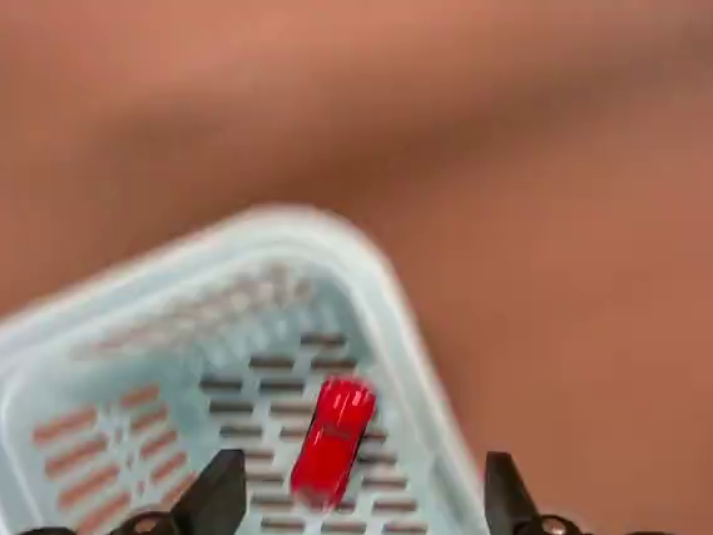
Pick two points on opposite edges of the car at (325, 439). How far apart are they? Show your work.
Physical size ≈ 4.3 cm
Opposite edges: (306, 433), (358, 452)
Size in the image = √((358 - 306)² + (452 - 433)²) = 55 px
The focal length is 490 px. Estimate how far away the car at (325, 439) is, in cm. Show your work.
Depth = focal length · physical size / size in the image = 490 · 4.3 / 55 = 38.3 cm
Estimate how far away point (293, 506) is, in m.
0.41
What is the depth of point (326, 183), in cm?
40.7
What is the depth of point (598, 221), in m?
0.41
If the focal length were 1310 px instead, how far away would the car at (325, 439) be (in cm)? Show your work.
Depth = focal length · physical size / size in the image = 1310 · 4.3 / 55 = 102.4 cm
